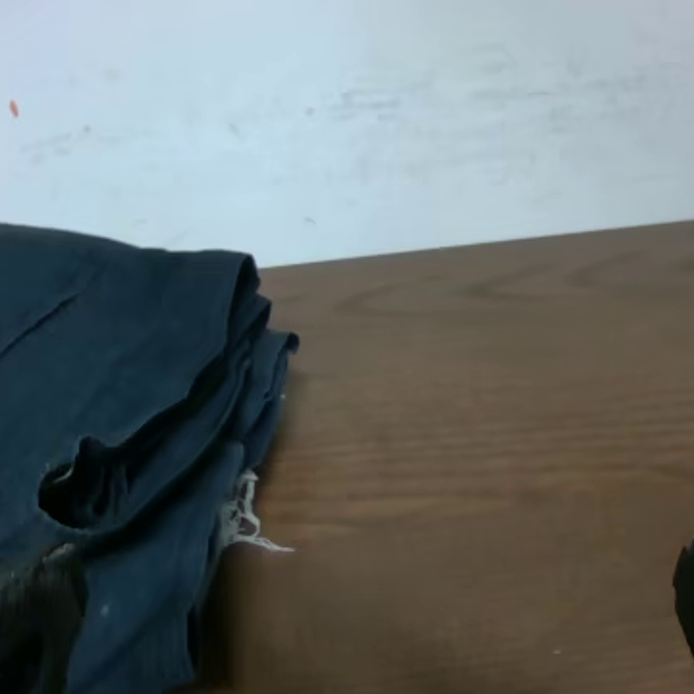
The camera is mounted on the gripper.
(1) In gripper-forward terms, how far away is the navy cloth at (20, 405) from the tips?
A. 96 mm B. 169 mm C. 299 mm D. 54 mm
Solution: B
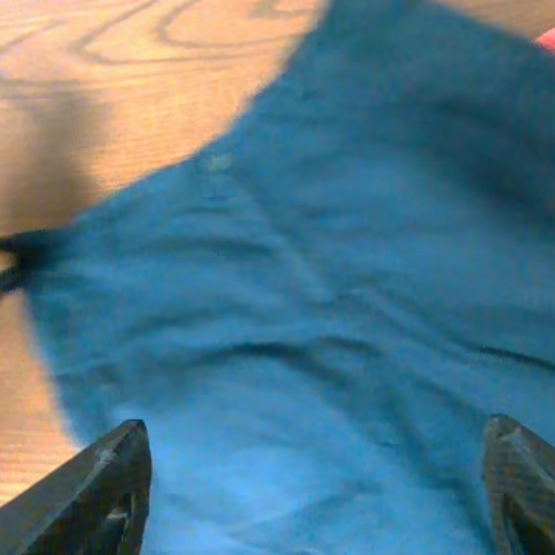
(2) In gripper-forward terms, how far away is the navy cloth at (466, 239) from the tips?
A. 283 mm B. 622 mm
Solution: A
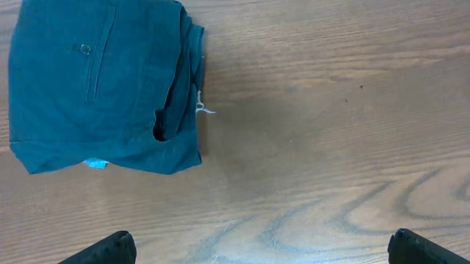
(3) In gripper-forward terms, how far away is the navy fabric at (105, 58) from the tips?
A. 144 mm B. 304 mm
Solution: B
